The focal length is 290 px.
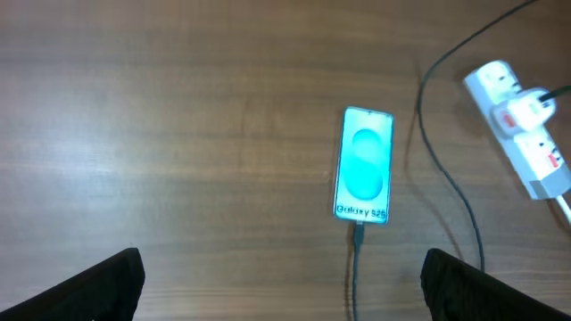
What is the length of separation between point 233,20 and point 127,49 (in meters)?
0.141

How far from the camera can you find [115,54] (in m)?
0.355

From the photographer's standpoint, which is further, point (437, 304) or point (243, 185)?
point (243, 185)

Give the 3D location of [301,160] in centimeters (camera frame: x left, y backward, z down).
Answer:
(-1.9, -36.7, -0.1)

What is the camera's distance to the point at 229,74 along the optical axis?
374mm

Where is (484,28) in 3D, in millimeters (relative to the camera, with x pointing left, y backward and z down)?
(-319, -461, -214)

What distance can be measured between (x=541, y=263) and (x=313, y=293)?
1.070ft

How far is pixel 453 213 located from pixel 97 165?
45.1 centimetres

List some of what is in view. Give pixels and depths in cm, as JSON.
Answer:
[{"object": "phone", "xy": [364, 166], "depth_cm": 37.2}]

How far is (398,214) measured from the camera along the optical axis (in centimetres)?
37.5

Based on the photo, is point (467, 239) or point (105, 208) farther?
point (467, 239)

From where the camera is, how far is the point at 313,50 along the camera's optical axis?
401 millimetres

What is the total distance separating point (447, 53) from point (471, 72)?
4.8 centimetres

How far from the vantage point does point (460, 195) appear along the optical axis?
39.6 cm

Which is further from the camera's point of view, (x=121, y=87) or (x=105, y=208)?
(x=121, y=87)

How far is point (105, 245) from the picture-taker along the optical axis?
313 mm

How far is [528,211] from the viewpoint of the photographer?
1.341ft

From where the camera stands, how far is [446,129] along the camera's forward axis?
412mm
